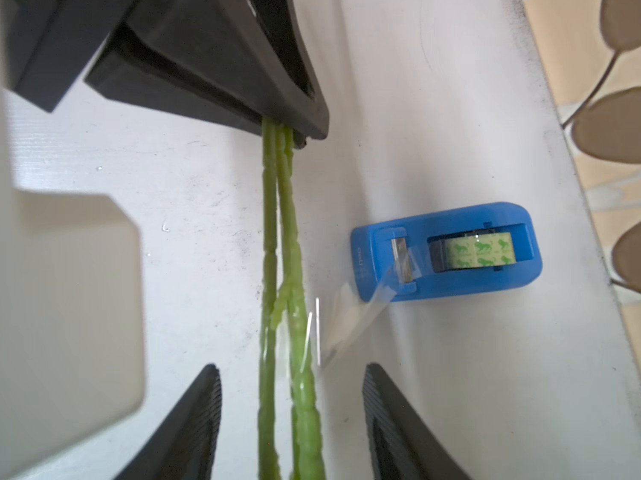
The span of the blue tape dispenser along its longest direction is 12 cm.
Relative to the camera, the blue tape dispenser sits at a depth of 18 cm.
